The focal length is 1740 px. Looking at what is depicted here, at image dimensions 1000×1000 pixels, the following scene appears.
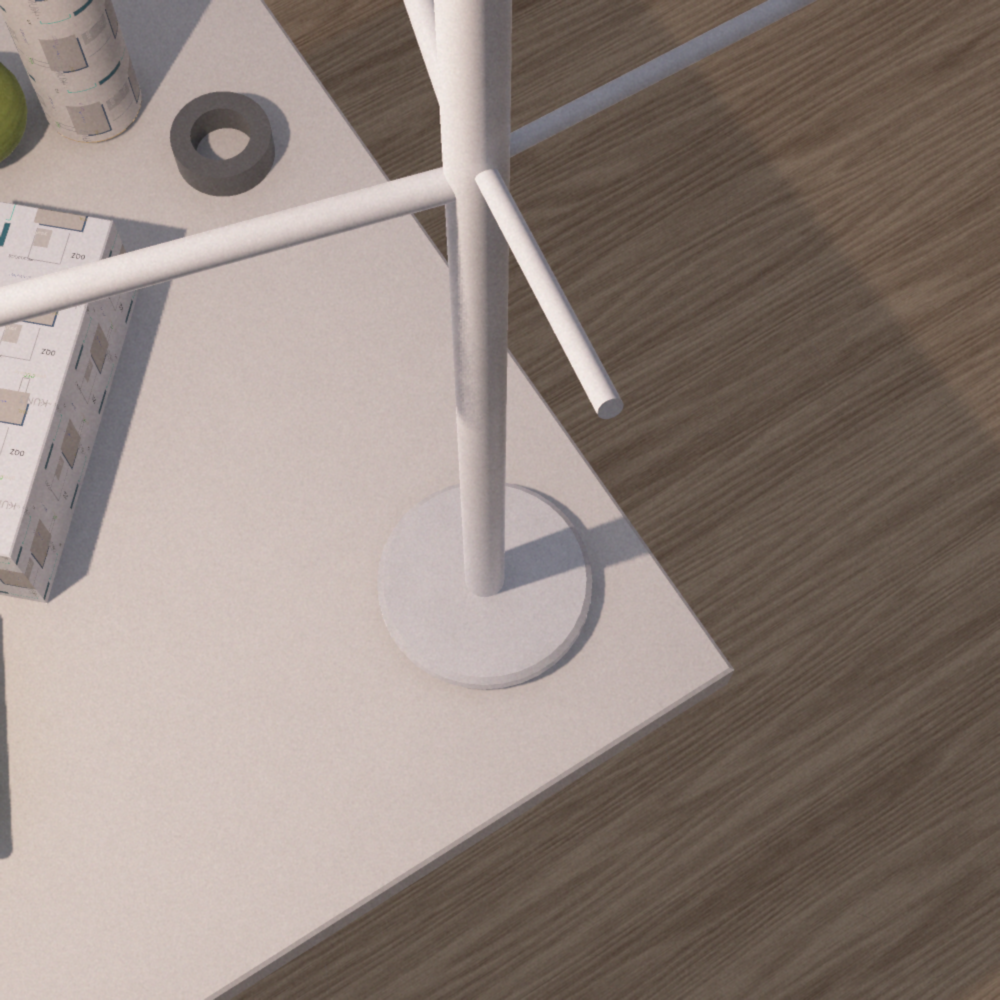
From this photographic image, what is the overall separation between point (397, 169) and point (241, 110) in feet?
3.308

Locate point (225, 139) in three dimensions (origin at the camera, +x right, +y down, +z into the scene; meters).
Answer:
(-0.149, -0.196, 0.942)

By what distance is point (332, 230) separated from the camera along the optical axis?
48.7 cm

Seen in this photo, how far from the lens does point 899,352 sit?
184.3 centimetres

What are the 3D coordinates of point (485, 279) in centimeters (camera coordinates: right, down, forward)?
(-0.4, -6.8, 53.6)

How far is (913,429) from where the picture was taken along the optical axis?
1.811m

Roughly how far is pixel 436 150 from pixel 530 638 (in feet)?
3.926

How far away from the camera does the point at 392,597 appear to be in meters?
0.834

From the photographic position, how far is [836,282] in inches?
73.72

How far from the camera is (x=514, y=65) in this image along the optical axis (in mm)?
1971

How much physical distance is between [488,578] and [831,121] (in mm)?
1283

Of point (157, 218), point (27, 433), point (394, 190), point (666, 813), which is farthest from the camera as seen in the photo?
point (666, 813)

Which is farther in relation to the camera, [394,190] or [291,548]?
[291,548]

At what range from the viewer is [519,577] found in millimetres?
838

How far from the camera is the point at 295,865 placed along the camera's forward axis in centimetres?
80.2

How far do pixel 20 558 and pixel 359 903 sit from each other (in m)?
0.222

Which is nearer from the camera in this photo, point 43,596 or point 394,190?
point 394,190

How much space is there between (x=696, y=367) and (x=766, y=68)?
15.20 inches

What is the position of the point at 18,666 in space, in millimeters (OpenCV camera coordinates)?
(-232, 80, 836)

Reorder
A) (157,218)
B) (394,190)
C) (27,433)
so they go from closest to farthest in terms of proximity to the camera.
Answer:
(394,190)
(27,433)
(157,218)

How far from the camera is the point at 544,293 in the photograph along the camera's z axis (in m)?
0.446

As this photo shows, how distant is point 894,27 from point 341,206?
5.413 feet
